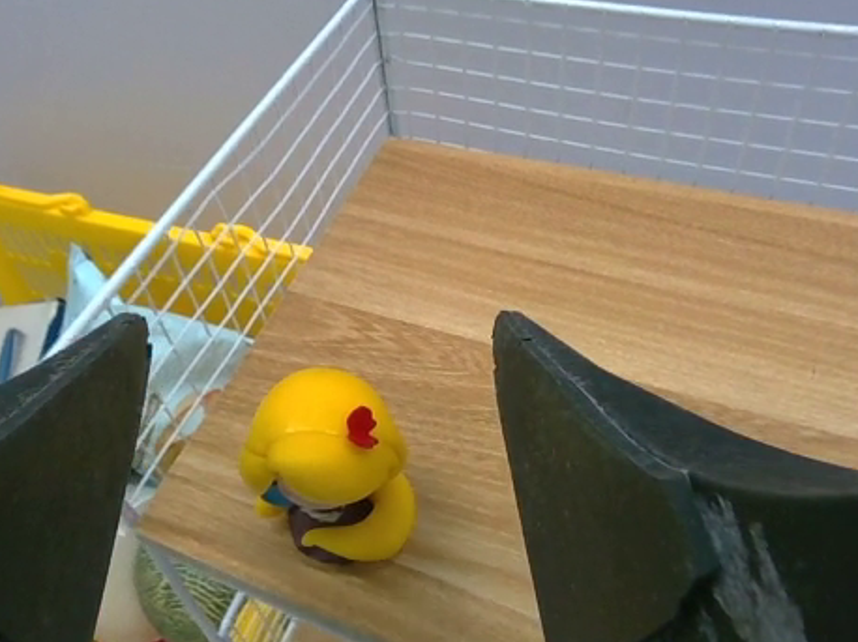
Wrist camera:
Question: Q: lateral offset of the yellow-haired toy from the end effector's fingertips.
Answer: 0.1 cm to the right

